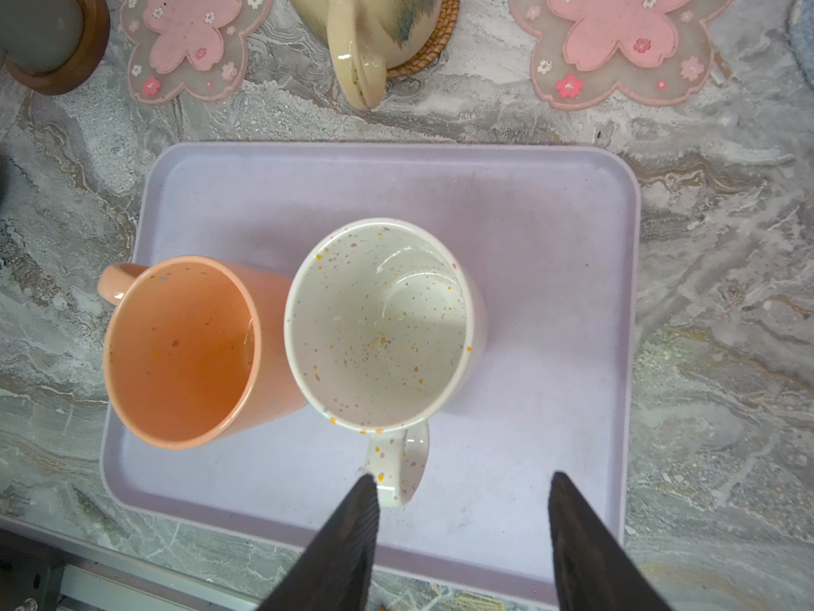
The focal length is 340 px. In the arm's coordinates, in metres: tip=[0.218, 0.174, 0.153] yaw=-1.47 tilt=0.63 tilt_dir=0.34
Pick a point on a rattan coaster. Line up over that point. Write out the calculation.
Rattan coaster: pixel (408, 71)
Spot straight below the gripper: (494, 413)
Gap right in the picture ~ -0.065 m
Gap up in the picture ~ 0.237 m
Picture right, in the arm's axes = (cos(yaw), sin(yaw)) = (cos(-1.47), sin(-1.47)) = (0.101, -0.995)
Picture up, in the arm's axes = (-sin(yaw), cos(yaw)) = (0.995, 0.101)
Move = gap right * picture right + gap up * picture up = -0.065 * (0.101, -0.995) + 0.237 * (0.995, 0.101) = (0.229, 0.089) m
Target = tip + move = (0.218, 0.174) + (0.229, 0.089) = (0.447, 0.263) m
Distance to move = sqrt(0.229**2 + 0.089**2) = 0.246 m
Lined up already (within 0.02 m)? 0.246 >= 0.02, so no
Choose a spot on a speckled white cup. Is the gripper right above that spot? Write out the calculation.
Speckled white cup: pixel (384, 312)
Spot straight below the gripper: (494, 413)
Gap right in the picture ~ -0.077 m
Gap up in the picture ~ 0.063 m
Picture right, in the arm's axes = (cos(yaw), sin(yaw)) = (cos(-1.47), sin(-1.47)) = (0.101, -0.995)
Picture up, in the arm's axes = (-sin(yaw), cos(yaw)) = (0.995, 0.101)
Move = gap right * picture right + gap up * picture up = -0.077 * (0.101, -0.995) + 0.063 * (0.995, 0.101) = (0.055, 0.083) m
Target = tip + move = (0.218, 0.174) + (0.055, 0.083) = (0.273, 0.257) m
Distance to move = sqrt(0.055**2 + 0.083**2) = 0.100 m
Lined up (within 0.02 m)? 0.100 >= 0.02, so no
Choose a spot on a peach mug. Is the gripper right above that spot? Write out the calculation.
Peach mug: pixel (198, 374)
Spot straight below the gripper: (494, 413)
Gap right in the picture ~ -0.183 m
Gap up in the picture ~ 0.022 m
Picture right, in the arm's axes = (cos(yaw), sin(yaw)) = (cos(-1.47), sin(-1.47)) = (0.101, -0.995)
Picture up, in the arm's axes = (-sin(yaw), cos(yaw)) = (0.995, 0.101)
Move = gap right * picture right + gap up * picture up = -0.183 * (0.101, -0.995) + 0.022 * (0.995, 0.101) = (0.003, 0.184) m
Target = tip + move = (0.218, 0.174) + (0.003, 0.184) = (0.221, 0.358) m
Distance to move = sqrt(0.003**2 + 0.184**2) = 0.184 m
Lined up (within 0.02 m)? 0.184 >= 0.02, so no
